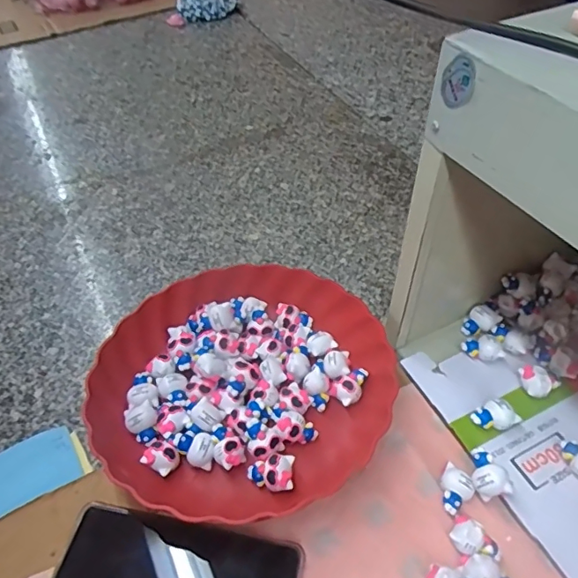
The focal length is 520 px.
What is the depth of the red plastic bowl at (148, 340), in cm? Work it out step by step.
Edge pixels: (85, 392), (397, 392)
True size ≈ 27.1 cm
Size in the image = 397 - 85 = 312 px
Distance from the camera = focal length * true size / size in the image = 520 * 27.1 / 312 = 45.2 cm
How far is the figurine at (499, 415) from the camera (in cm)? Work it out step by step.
Edge pixels: (469, 418), (521, 418)
True size ≈ 4.1 cm
Size in the image = 521 - 469 = 52 px
Distance from the camera = focal length * true size / size in the image = 520 * 4.1 / 52 = 41.0 cm
